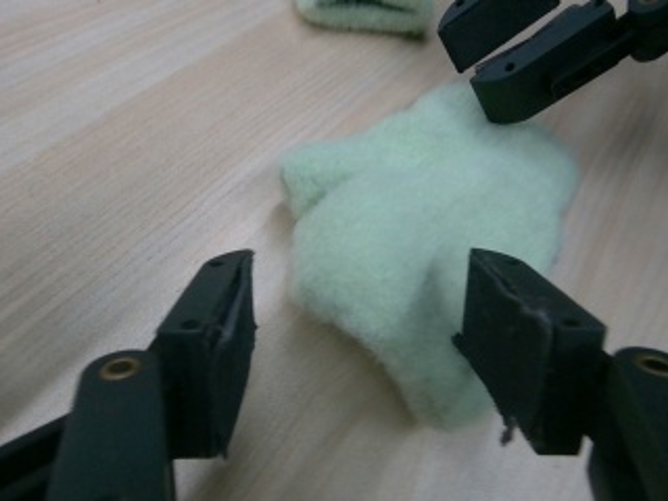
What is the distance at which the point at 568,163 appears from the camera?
0.15 meters

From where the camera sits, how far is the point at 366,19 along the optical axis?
18.3 centimetres

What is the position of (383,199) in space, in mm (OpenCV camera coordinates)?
(10, -11, 97)

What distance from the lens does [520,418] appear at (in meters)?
0.07

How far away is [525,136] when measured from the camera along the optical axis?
0.457 ft

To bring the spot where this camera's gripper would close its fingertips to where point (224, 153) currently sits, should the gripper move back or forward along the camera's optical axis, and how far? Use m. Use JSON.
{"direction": "forward", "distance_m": 0.032}

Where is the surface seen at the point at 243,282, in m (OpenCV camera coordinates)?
(-0.017, 0.006, 0.085)

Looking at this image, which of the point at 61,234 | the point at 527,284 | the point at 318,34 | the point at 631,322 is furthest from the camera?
the point at 318,34

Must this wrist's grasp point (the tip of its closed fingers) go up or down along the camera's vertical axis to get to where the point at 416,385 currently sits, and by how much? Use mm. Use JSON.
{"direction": "down", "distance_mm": 20}

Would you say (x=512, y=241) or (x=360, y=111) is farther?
(x=360, y=111)

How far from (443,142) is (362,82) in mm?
63

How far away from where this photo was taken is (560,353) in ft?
0.21

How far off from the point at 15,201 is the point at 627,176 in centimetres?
21.6

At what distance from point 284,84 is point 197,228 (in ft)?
0.23

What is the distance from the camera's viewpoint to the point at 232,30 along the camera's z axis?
0.17 meters

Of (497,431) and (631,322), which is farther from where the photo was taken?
(631,322)

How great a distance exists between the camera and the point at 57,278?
0.11 m

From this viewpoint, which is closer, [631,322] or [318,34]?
[631,322]

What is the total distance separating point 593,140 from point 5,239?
213mm

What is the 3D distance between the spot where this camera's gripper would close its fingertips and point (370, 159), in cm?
3.0

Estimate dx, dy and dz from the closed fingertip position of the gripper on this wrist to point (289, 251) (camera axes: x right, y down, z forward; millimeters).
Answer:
(-21, -6, 20)

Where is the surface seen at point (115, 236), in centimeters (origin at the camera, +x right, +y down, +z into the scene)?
(-6.0, -0.4, 12.3)

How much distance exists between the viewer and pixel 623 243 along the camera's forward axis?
165mm

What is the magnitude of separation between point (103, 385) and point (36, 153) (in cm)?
10.1

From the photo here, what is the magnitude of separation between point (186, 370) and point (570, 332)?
0.05 metres

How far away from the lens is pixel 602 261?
6.24 inches

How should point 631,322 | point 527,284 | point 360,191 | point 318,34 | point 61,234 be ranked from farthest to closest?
point 318,34 > point 631,322 > point 61,234 > point 360,191 > point 527,284
